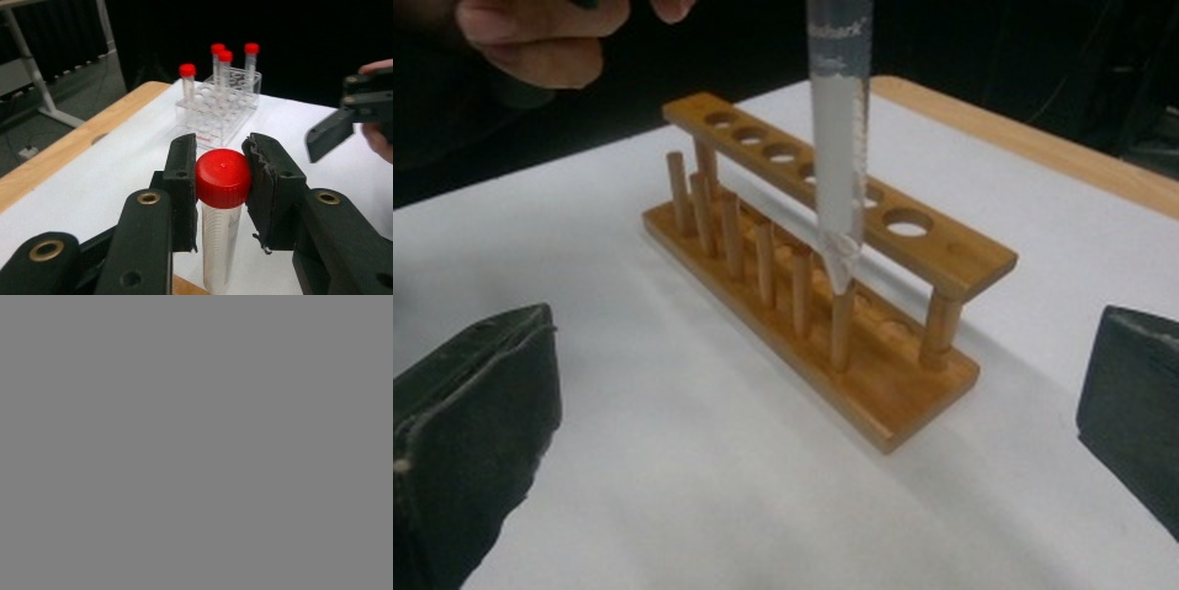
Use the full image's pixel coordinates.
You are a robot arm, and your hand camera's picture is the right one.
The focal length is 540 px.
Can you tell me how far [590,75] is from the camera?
186mm

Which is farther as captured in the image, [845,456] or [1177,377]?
[845,456]

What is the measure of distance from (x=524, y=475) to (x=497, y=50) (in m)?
0.150

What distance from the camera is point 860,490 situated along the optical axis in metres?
0.240

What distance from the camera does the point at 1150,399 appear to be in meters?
0.071

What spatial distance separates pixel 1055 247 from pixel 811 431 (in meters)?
0.225

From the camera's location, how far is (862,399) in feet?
0.846

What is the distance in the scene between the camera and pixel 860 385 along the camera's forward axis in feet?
0.868

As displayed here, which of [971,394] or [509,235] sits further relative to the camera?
[509,235]

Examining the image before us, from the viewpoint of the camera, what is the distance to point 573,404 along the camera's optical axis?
10.81 inches

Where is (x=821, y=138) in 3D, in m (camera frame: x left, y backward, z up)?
(-0.010, -0.159, 0.046)

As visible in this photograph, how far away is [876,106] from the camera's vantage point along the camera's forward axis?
550mm

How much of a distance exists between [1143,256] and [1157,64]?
1369 mm

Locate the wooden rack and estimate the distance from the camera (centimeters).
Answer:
(841, 340), 25.5 centimeters

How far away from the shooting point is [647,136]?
1.696ft

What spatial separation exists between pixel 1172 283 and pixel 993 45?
1.290 meters

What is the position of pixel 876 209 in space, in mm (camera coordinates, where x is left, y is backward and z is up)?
(-42, -252, 40)

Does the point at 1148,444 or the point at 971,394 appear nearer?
the point at 1148,444
